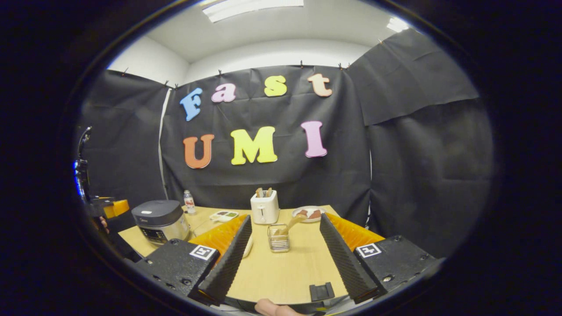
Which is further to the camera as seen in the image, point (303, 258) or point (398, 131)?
point (398, 131)

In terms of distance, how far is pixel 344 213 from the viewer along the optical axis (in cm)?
99.6

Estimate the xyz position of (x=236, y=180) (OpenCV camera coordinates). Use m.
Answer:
(-0.360, 0.169, 1.039)

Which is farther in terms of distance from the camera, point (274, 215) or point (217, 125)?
point (217, 125)

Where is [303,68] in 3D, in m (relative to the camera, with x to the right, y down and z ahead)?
(0.210, -1.079, 1.159)

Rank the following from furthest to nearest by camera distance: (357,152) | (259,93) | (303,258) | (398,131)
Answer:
(259,93), (357,152), (398,131), (303,258)

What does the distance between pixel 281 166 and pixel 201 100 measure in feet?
3.50

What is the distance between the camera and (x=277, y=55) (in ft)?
4.12

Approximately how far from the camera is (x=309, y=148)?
40.66 inches

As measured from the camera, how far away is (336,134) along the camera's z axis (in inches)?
41.48

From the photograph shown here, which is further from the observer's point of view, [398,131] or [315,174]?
[315,174]

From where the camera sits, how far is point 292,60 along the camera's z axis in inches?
48.33

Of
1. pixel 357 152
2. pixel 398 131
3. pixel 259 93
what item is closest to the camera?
pixel 398 131

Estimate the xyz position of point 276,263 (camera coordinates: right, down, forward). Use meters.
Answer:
(-0.022, 0.391, 0.351)

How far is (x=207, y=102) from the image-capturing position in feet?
3.62

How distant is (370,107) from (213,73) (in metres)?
1.75

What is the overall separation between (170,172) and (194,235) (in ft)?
3.01

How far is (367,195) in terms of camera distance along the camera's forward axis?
0.98 metres

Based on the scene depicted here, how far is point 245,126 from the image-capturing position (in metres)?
1.09

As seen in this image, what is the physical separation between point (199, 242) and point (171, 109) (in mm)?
1651

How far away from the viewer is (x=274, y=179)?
1.03 m

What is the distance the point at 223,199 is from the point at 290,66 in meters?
1.55

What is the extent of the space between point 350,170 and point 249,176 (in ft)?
2.56
